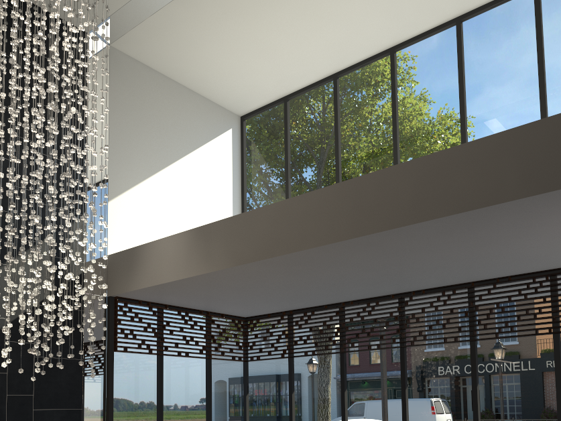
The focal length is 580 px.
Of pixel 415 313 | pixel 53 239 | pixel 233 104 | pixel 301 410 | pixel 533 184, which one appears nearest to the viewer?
pixel 533 184

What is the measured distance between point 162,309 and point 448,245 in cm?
389

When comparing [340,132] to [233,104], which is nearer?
[340,132]

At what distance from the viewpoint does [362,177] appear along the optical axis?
4.86 metres

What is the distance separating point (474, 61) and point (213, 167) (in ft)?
12.2

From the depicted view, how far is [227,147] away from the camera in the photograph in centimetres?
916

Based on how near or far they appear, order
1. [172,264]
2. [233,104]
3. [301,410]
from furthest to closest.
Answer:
[233,104]
[301,410]
[172,264]

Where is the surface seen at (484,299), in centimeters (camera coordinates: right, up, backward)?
(221, -93, -618)

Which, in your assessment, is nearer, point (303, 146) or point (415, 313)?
point (415, 313)

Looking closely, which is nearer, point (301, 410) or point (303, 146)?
point (301, 410)

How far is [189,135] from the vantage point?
8.60 m

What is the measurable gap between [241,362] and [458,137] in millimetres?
4169

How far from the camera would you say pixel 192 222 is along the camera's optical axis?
8.21 meters

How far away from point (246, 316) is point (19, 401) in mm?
3466

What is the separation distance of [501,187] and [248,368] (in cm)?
520

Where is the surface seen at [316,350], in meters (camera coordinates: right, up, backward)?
(0.47, -1.81, -7.43)

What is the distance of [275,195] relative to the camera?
8.71 m

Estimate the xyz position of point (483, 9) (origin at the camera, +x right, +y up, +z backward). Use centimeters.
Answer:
(229, 219, -725)

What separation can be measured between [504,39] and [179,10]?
3630 mm

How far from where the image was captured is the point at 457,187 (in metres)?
4.29

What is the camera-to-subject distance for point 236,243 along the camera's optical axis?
5.64m

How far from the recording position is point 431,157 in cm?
449

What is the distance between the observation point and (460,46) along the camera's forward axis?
24.0 ft
